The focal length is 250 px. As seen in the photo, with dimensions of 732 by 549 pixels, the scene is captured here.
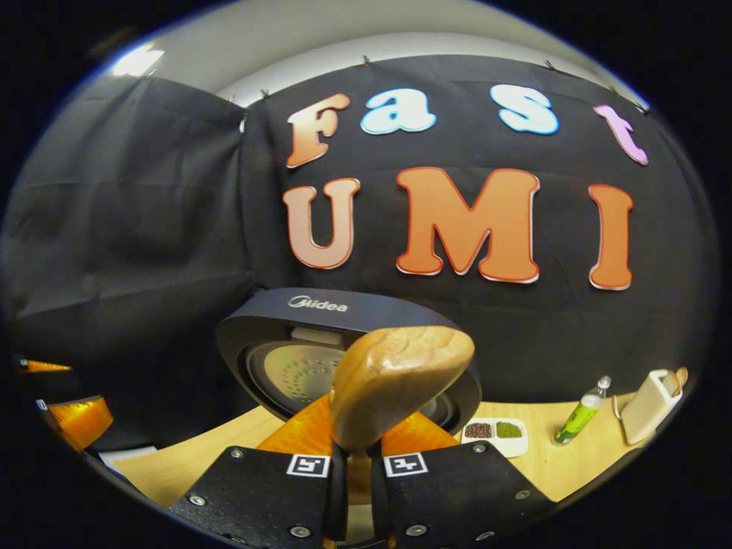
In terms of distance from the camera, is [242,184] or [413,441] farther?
[242,184]

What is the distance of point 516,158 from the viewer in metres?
0.450

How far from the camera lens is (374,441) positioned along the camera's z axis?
78mm

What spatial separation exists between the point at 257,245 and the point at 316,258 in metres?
0.259

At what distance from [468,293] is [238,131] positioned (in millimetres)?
1132

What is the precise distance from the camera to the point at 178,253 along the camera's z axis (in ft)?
2.098

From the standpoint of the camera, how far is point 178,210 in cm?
59.3

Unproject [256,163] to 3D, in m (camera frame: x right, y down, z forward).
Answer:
(-0.403, -0.477, 0.754)

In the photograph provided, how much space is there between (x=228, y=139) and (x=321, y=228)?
25.84 inches

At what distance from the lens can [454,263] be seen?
21.82 inches

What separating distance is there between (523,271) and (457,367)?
0.541 m

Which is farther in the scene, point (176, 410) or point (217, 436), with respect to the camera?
point (176, 410)

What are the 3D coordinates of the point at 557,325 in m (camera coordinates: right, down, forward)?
(0.478, 0.139, 0.449)

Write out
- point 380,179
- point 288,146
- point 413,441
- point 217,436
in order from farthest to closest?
1. point 288,146
2. point 380,179
3. point 217,436
4. point 413,441

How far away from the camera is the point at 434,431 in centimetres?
8.7

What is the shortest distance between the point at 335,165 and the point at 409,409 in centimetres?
72.9

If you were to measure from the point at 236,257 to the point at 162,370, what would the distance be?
62.5 centimetres

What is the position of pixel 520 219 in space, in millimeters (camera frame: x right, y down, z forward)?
(363, -146, 472)

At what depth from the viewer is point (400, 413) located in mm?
69

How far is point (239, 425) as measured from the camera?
413 millimetres

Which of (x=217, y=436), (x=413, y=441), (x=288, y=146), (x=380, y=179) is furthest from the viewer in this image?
(x=288, y=146)

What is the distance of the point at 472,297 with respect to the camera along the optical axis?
546 mm

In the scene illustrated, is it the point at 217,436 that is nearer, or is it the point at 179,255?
the point at 217,436
